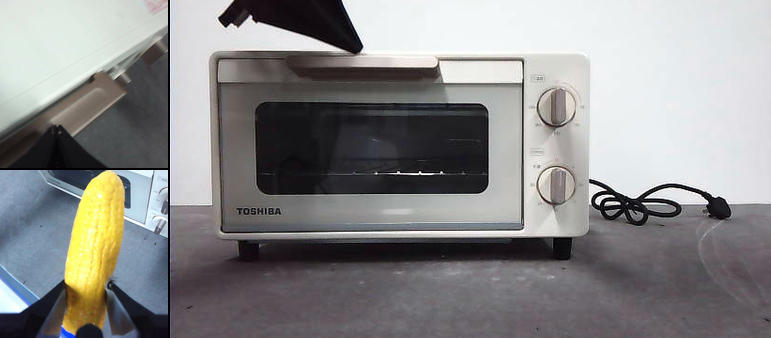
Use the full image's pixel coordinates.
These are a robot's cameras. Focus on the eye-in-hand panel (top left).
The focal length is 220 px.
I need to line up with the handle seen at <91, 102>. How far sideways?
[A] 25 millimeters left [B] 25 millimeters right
B
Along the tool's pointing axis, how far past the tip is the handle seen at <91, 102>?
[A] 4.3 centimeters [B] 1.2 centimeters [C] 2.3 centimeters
A
